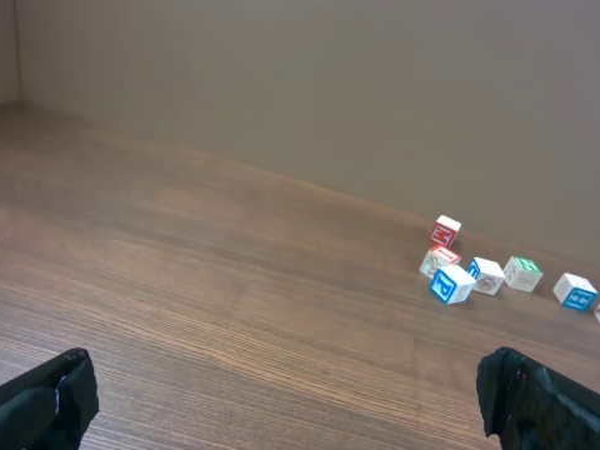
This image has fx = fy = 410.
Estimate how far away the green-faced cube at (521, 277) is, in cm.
51.6
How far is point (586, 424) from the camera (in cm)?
6.4
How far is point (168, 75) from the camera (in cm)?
60.5
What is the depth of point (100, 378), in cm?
27.2
